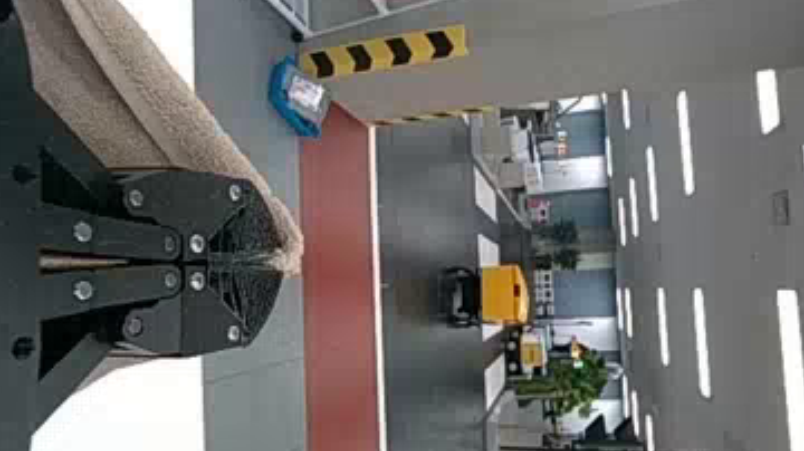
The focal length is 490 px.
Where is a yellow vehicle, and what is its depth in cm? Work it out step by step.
Pixel: (487, 293)
Edges: (486, 269), (486, 322)
Apparent size = 322 - 269 = 53 px
Actual size ≈ 51.2 cm
Distance from the camera = focal length * actual size / apparent size = 490 * 51.2 / 53 = 473.4 cm
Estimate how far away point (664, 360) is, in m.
7.876
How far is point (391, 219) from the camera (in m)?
3.421
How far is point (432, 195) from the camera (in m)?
4.481
